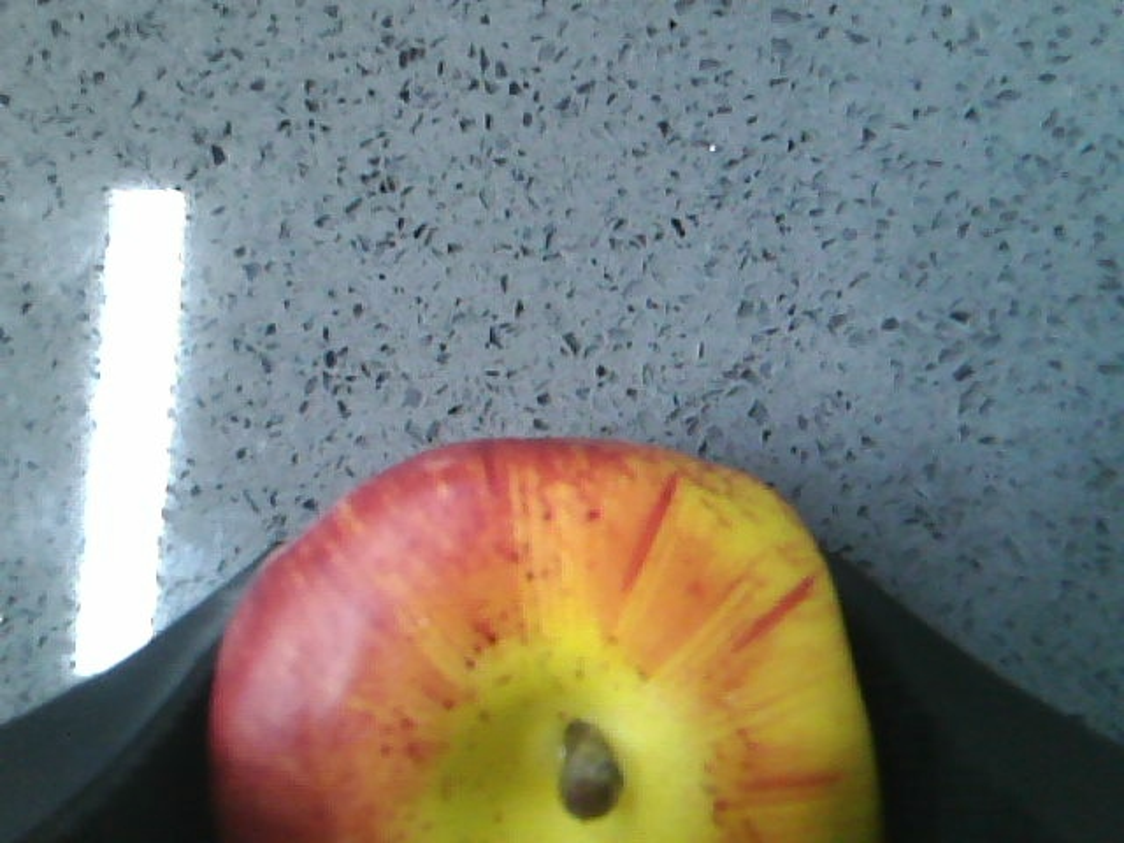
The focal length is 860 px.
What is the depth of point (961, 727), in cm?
7.1
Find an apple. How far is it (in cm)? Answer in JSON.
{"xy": [533, 640], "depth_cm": 7.6}
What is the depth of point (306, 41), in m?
0.155
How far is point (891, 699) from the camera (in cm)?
8.2
